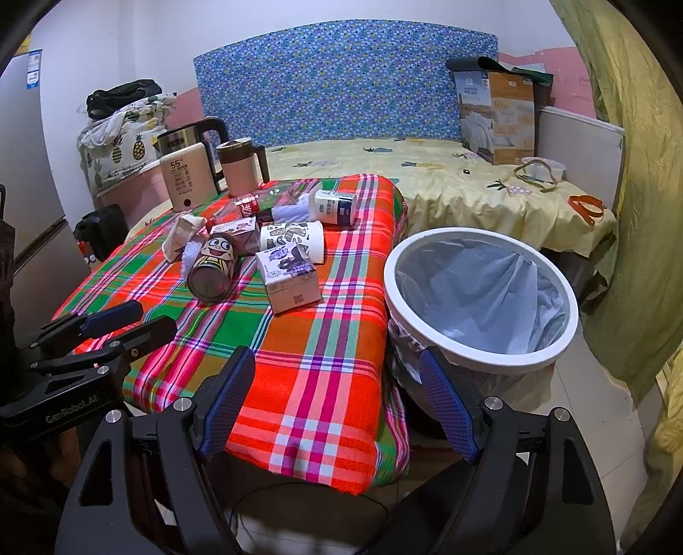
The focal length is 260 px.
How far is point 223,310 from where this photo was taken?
26.2 centimetres

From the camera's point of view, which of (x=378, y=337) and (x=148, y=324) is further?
(x=378, y=337)

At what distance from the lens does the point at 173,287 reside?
309 mm

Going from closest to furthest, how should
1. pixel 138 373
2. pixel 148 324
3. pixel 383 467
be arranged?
pixel 148 324 → pixel 383 467 → pixel 138 373

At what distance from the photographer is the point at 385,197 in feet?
1.568

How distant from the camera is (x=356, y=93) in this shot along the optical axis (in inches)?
48.64

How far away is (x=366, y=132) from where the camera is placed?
138.8cm

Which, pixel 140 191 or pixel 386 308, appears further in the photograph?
pixel 140 191

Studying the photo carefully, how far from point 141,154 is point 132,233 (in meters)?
0.461

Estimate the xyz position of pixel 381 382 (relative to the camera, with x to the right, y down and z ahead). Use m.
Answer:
(0.044, 0.089, 0.223)

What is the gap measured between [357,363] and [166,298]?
25.5 cm

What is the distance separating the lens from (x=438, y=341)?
0.655 ft

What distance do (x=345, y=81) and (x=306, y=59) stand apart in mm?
273

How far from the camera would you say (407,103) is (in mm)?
1241

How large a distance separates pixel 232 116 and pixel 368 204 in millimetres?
1489

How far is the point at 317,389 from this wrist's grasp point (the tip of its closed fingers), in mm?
71

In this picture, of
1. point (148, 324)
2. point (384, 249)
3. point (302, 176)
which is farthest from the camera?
point (302, 176)

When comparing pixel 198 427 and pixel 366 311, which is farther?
pixel 366 311

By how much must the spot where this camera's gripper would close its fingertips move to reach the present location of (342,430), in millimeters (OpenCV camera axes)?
(5, 63, 29)

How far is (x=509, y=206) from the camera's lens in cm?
60.9

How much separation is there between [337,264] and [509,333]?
0.277 metres

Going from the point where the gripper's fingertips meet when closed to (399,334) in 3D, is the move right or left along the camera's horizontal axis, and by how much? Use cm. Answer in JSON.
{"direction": "right", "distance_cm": 6.1}

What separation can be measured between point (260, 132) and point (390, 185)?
128.8 centimetres

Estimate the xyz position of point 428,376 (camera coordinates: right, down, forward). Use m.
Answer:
(0.041, 0.040, 0.103)

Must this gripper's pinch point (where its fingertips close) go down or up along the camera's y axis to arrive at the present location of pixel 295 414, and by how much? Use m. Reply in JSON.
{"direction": "down", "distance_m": 0.056}

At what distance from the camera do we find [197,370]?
20.2 cm

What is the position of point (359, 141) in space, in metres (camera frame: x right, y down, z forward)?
(0.154, -0.826, 1.376)
